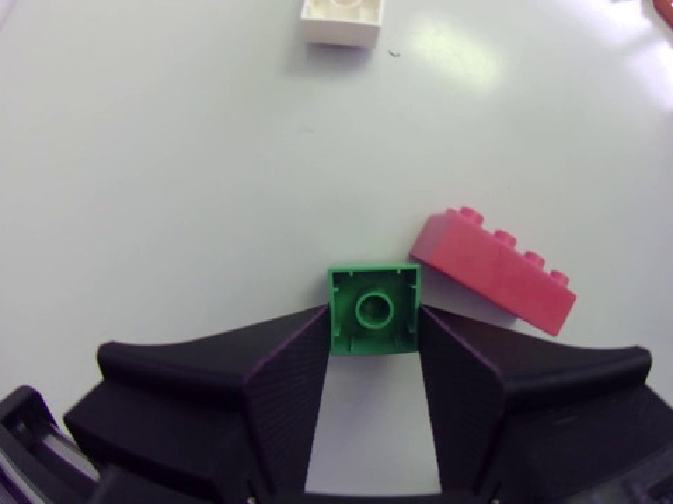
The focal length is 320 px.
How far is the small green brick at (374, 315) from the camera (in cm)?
11.3
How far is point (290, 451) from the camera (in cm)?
6.3
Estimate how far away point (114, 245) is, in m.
0.12
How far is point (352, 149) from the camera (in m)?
0.13
